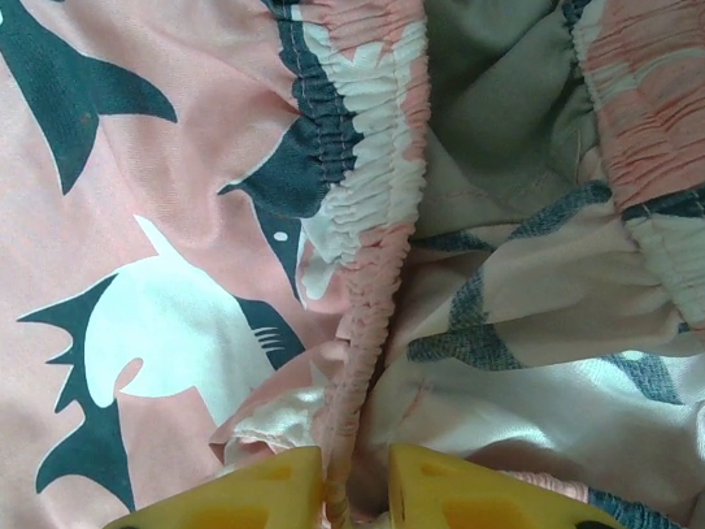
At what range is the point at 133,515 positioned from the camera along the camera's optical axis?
0.215 ft

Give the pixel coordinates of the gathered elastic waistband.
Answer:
(365,302)

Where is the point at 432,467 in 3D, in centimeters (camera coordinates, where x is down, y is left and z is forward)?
(3.2, -1.3, 8.0)

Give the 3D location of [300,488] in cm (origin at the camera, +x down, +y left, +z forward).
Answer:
(3.3, 0.8, 7.3)

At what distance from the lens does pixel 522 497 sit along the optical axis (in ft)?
0.23

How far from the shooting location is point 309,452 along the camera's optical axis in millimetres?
85

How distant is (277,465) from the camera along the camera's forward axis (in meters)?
0.08

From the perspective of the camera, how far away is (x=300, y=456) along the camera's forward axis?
3.27 inches

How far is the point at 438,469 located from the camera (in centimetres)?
7.9

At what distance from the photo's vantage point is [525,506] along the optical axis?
6.7 centimetres

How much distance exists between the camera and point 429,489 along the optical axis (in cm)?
7.2
